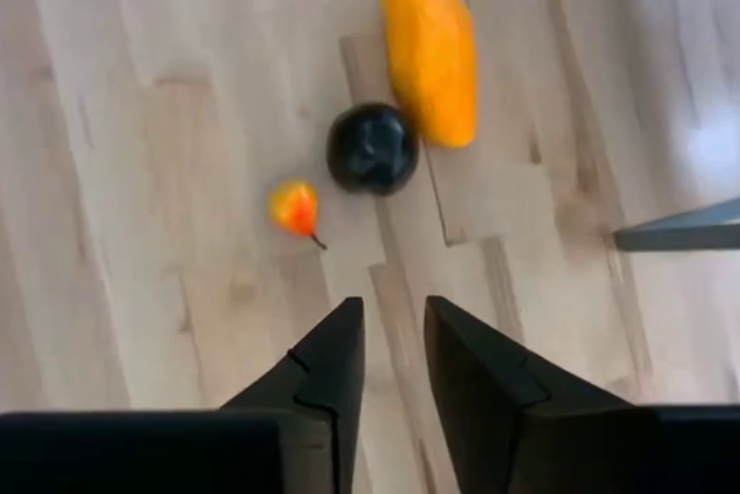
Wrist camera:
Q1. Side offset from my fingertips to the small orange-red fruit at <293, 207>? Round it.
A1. The lateral move that lines the hand up with the small orange-red fruit at <293, 207> is 0.05m left.

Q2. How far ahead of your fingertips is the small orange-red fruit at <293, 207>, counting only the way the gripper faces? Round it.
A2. The fingertips would come level with the small orange-red fruit at <293, 207> after a forward move of 0.16m.

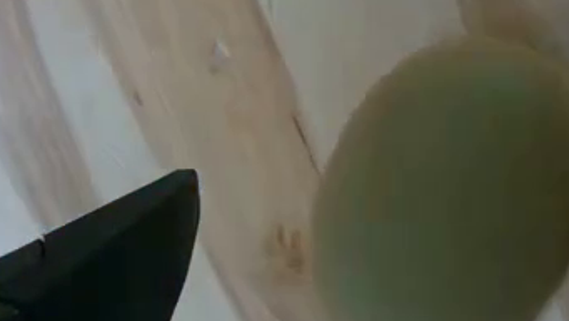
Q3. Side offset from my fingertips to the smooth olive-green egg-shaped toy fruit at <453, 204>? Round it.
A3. The lateral move that lines the hand up with the smooth olive-green egg-shaped toy fruit at <453, 204> is 0.01m right.

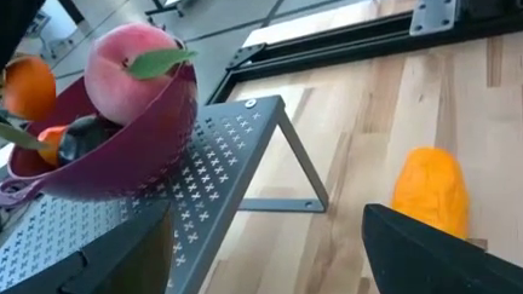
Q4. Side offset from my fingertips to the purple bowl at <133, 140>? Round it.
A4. The lateral move that lines the hand up with the purple bowl at <133, 140> is 0.07m left.

